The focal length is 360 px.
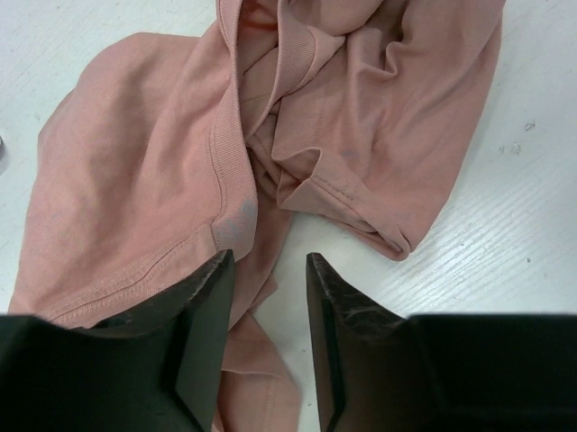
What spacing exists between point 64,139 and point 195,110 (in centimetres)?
7.2

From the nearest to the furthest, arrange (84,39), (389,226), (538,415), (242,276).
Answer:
(538,415)
(389,226)
(242,276)
(84,39)

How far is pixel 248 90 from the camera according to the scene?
201 mm

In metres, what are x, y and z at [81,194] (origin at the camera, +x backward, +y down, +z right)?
(-0.185, -0.013, -0.105)

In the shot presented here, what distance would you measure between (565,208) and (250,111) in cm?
19.5

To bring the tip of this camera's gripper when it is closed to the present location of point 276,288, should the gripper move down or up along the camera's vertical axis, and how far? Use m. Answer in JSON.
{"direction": "down", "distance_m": 0.032}

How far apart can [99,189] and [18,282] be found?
6.5 centimetres

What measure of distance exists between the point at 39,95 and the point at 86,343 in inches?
13.25

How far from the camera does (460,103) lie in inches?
7.72

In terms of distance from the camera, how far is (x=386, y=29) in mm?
213

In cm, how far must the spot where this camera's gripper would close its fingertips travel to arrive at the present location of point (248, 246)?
4.1

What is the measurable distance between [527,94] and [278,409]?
0.262m

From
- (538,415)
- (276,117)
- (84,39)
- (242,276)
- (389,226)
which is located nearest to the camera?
(538,415)

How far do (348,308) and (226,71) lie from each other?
15.7 cm

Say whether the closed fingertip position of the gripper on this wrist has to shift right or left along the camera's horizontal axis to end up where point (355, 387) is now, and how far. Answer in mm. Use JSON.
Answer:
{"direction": "right", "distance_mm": 18}

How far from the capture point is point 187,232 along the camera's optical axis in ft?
0.608

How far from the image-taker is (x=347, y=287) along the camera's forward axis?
10.2 centimetres

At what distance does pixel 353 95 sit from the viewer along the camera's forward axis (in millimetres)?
200

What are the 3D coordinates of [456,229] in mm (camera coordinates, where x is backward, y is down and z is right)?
(-224, 6, 111)

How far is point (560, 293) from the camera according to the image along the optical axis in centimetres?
21.1

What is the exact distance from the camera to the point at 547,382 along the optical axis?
3.1 centimetres

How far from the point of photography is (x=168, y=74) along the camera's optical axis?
192 millimetres

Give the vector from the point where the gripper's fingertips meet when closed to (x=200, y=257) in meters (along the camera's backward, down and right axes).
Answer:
(-0.027, 0.003, -0.035)

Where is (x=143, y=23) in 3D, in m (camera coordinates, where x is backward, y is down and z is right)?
(-0.274, -0.153, -0.108)

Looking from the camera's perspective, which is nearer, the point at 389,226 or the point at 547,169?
the point at 389,226

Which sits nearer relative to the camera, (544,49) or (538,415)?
(538,415)
